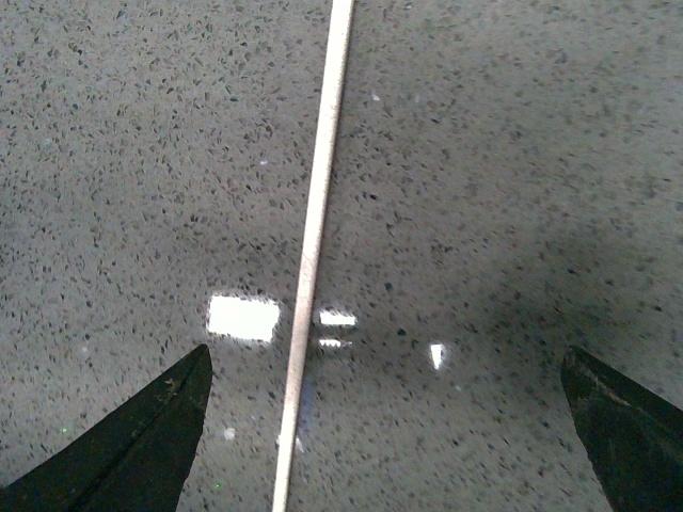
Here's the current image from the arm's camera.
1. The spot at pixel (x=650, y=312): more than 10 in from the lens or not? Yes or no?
no
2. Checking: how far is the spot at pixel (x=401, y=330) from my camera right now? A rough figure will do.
0.16 m
